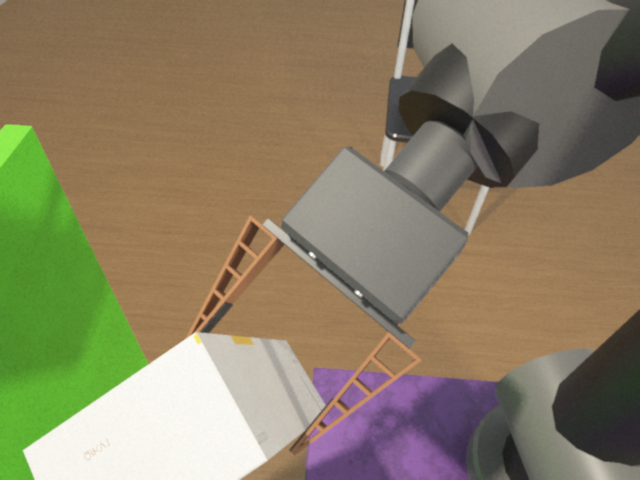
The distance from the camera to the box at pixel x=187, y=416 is 19.7 centimetres.
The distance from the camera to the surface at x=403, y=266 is 25.9 centimetres.
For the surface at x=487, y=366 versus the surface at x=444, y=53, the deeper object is the surface at x=487, y=366.
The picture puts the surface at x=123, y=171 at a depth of 222.1 centimetres.
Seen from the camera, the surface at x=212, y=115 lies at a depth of 253.5 centimetres.
